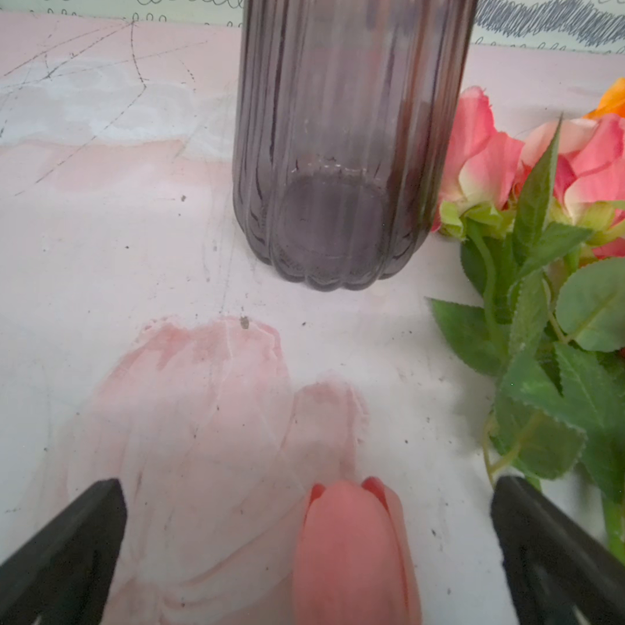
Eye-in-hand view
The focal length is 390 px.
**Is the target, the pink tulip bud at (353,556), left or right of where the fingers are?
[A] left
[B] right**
B

